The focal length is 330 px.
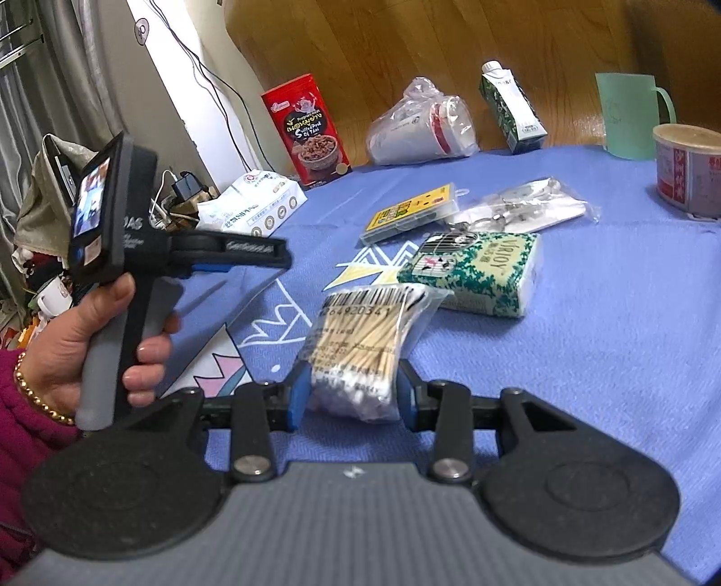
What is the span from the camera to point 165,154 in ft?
2.571

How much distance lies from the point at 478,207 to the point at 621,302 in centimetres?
14.8

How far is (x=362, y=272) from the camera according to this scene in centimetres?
26.2

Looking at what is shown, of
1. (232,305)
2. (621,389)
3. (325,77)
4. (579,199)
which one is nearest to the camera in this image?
(621,389)

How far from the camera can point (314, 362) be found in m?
0.143

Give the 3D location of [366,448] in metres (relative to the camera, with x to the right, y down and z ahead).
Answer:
(0.007, 0.070, 0.138)

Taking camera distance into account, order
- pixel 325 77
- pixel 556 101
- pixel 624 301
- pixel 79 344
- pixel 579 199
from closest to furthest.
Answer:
pixel 624 301, pixel 79 344, pixel 579 199, pixel 556 101, pixel 325 77

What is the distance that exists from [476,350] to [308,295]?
14.7 cm

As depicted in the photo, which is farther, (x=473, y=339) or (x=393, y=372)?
(x=473, y=339)

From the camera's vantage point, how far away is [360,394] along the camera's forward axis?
12.3 centimetres

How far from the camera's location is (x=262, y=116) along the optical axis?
0.712m

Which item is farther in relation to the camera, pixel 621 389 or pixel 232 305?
pixel 232 305

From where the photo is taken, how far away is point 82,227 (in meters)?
0.160

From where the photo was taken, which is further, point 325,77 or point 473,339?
point 325,77

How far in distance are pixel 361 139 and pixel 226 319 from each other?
468 millimetres

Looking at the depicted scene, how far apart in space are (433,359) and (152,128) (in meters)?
0.954

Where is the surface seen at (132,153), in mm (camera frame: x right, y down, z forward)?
(-132, -83, 159)

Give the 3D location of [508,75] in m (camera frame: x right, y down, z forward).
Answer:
(0.215, -0.293, 0.353)

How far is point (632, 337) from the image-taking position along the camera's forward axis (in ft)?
0.386

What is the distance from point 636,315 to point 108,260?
27.8 cm

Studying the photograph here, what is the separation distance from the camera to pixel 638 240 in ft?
0.525

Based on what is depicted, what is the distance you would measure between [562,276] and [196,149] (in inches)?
31.47

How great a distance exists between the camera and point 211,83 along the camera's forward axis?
679 millimetres
